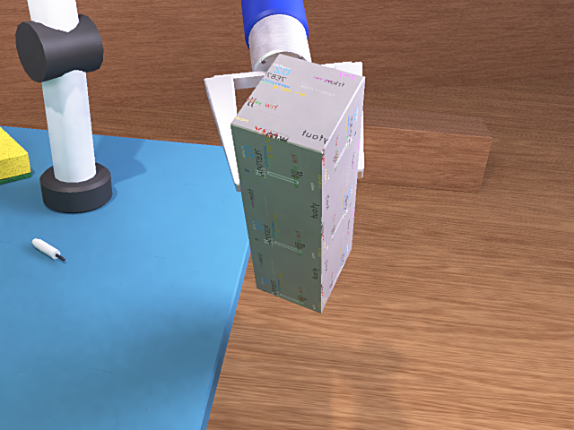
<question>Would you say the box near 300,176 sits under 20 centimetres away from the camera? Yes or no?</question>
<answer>No.</answer>
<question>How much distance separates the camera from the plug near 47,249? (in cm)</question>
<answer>65.9 centimetres.</answer>
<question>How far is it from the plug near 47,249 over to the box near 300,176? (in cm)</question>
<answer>37.3 centimetres.</answer>
